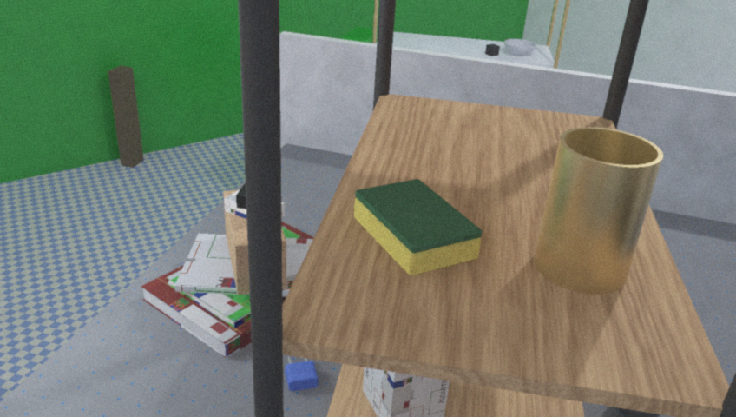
Operator: Give me the depth of the plug at (301, 374).
a. 746 millimeters
b. 379 millimeters
c. 2890 millimeters
d. 1468 millimeters
Robot: a
Operator: Which has the larger distance to the camera, the sponge at (417, 226) or the point at (462, 405)?
a. the point at (462, 405)
b. the sponge at (417, 226)
Robot: a
Operator: If I'm looking through this camera, how far away is the mug at (595, 208)?
a. 221 millimeters
b. 431 millimeters
c. 841 millimeters
d. 1640 millimeters
Robot: b
Operator: How far is the point at (187, 247) from where the picture was taken?
a. 317 millimeters
b. 994 millimeters
c. 561 millimeters
d. 1759 millimeters
Robot: b
Operator: Give the 3D distance separating the plug at (301, 374) and the point at (462, 405).
a. 375 millimeters
b. 127 millimeters
c. 182 millimeters
d. 261 millimeters
Robot: c
Operator: At what distance from the camera does the point at (310, 334) appear?
a. 204 millimeters
b. 408 millimeters
c. 102 millimeters
d. 51 millimeters
Robot: b
Operator: distance from camera to the point at (180, 230)?
a. 2393 millimeters
b. 5057 millimeters
Robot: a
Operator: Which sits closer to the camera, the point at (290, 244) or the point at (576, 222), in this frame?
a. the point at (576, 222)
b. the point at (290, 244)
Robot: a
